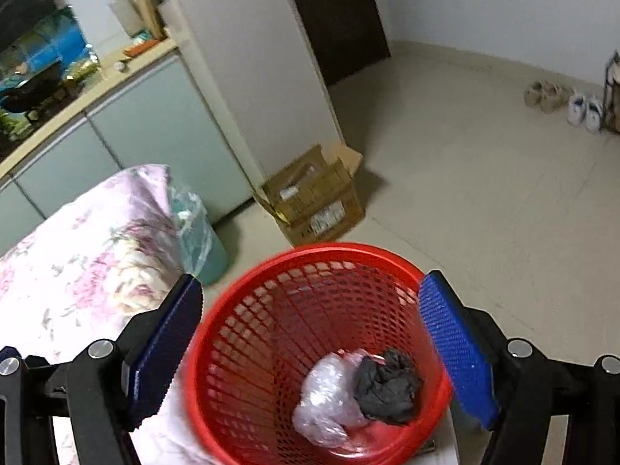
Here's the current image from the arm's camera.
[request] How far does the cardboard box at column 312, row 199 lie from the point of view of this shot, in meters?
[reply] 1.084 meters
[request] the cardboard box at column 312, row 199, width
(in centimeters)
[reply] 32.1 centimeters
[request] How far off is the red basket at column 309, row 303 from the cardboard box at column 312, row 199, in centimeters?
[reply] 76.0 centimeters
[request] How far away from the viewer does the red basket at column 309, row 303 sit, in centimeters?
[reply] 32.8 centimeters
